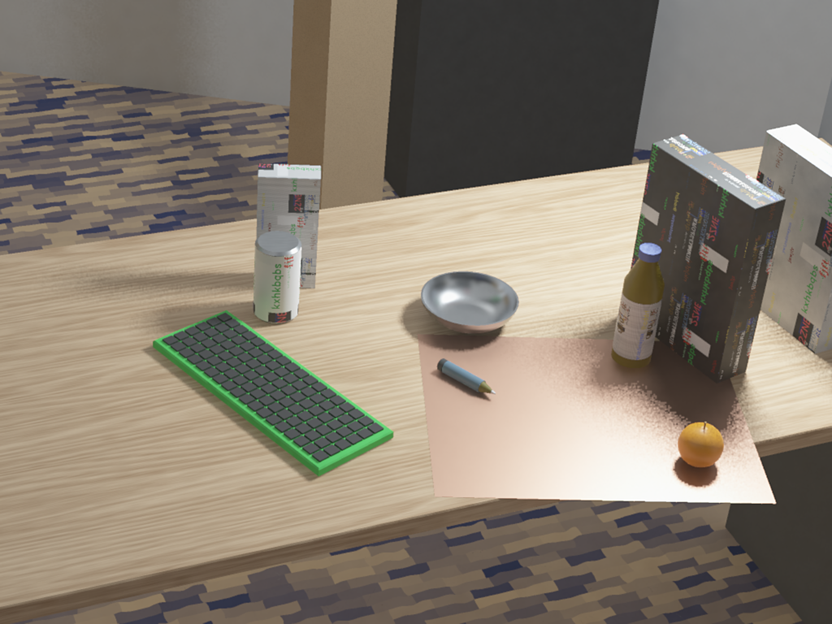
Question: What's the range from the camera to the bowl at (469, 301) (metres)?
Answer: 2.48

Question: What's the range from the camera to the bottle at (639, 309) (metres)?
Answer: 2.32

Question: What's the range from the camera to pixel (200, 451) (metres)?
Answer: 2.15

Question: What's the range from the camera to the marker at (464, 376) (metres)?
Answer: 2.30

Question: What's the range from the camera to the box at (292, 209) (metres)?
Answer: 2.41

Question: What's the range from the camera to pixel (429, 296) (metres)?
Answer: 2.45

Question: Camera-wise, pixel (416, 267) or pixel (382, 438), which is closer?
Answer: pixel (382, 438)

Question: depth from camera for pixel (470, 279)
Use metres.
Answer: 2.49

